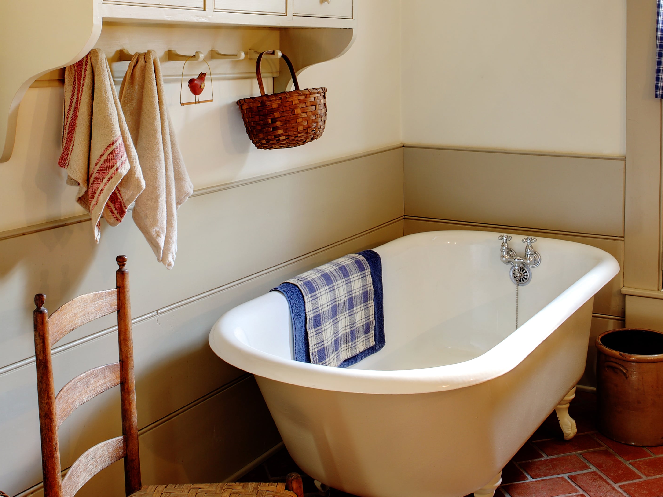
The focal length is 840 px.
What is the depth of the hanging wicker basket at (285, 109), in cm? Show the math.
Edge pixels: (281, 54), (281, 148)
Real span ≈ 29.2 cm
Apparent span = 148 - 54 = 94 px
Depth = focal length × real span / apparent span = 840 × 29.2 / 94 = 260.9 cm
